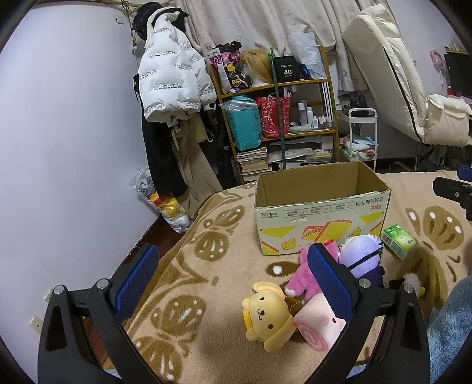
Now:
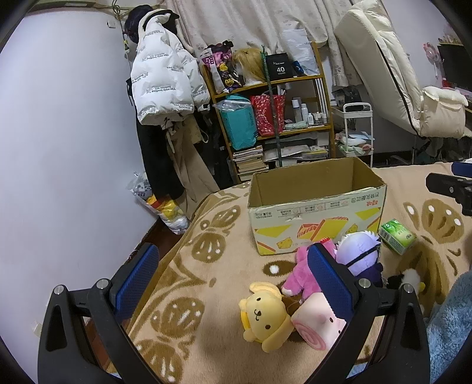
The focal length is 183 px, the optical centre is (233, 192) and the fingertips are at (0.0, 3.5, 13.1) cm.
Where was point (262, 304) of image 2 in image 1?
[265, 303]
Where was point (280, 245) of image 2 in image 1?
[285, 246]
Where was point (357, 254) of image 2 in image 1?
[360, 257]
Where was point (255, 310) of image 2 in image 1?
[258, 310]
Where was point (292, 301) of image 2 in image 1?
[295, 302]
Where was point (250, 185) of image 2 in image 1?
[256, 185]
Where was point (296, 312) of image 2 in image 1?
[299, 312]
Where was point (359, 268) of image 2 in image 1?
[361, 270]
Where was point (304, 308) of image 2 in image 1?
[307, 309]
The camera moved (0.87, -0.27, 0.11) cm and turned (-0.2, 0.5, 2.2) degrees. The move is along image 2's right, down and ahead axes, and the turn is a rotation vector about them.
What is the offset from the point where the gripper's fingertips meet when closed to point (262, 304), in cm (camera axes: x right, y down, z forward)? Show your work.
In image 1: (265, 303)
Lens distortion: too large to triangulate
Depth by eye ≈ 21.5 cm
Right of the camera ≈ 3.9 cm
Down from the camera ≈ 15.3 cm
From the fingertips = (right, down, depth) - fingertips = (3.9, 15.3, 21.5) - (0.0, 3.5, 13.1) = (3.9, 11.8, 8.4) cm
Would closing now pinch that exact spot? no
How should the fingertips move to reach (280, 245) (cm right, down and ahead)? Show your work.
In image 1: (285, 246)
Lens distortion: small
Corrected for the turn = (285, 246) rotated by (0.2, -0.5, -2.2) degrees = (285, 243)
Disparity in x = 285 - 280 = 5 px, too small to triangulate
Depth by eye ≈ 31.2 cm
Right of the camera ≈ 8.6 cm
Down from the camera ≈ 9.6 cm
From the fingertips = (right, down, depth) - fingertips = (8.6, 9.6, 31.2) - (0.0, 3.5, 13.1) = (8.6, 6.1, 18.1) cm
Would closing now pinch that exact spot? no
